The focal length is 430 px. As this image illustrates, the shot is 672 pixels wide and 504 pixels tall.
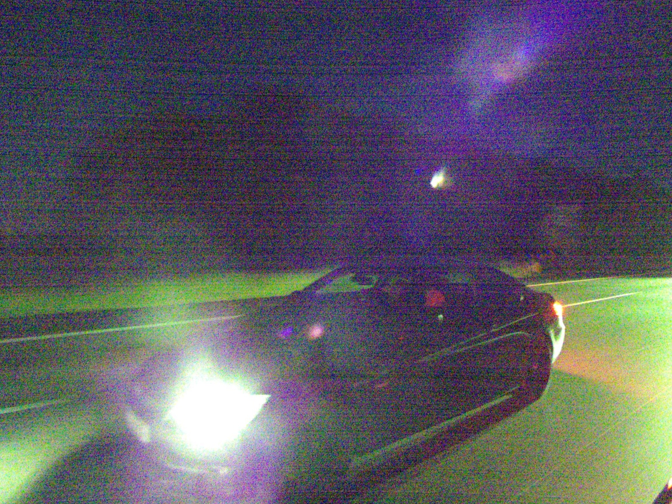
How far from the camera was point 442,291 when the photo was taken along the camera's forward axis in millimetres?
4854

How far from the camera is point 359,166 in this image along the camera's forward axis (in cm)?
2822

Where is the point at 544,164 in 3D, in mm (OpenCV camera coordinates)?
(21372, -8608, 43418)

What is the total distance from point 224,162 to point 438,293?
21912 millimetres

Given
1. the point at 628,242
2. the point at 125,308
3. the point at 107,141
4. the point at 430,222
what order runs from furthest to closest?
1. the point at 628,242
2. the point at 430,222
3. the point at 107,141
4. the point at 125,308

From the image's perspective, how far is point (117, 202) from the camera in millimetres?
22819

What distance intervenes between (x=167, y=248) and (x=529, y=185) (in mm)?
36417

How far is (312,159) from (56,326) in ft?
62.3

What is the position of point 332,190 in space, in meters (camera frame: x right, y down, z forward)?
(-0.20, -3.52, 25.90)

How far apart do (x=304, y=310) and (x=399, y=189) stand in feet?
63.5

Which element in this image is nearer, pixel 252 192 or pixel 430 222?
pixel 252 192

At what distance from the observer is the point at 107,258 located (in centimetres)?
2226

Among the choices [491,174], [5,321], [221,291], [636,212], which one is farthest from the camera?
[636,212]

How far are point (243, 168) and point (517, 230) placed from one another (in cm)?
2721

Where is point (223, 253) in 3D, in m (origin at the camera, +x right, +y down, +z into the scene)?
(-5.96, 0.10, 23.14)

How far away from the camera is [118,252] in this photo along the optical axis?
72.4 feet

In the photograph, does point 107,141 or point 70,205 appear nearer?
point 70,205

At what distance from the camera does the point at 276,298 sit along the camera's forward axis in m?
13.4

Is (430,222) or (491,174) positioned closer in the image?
(430,222)

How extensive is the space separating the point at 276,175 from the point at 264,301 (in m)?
13.7

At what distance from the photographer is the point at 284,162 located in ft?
82.8

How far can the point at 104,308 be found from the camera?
11197mm

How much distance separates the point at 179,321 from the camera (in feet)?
29.8
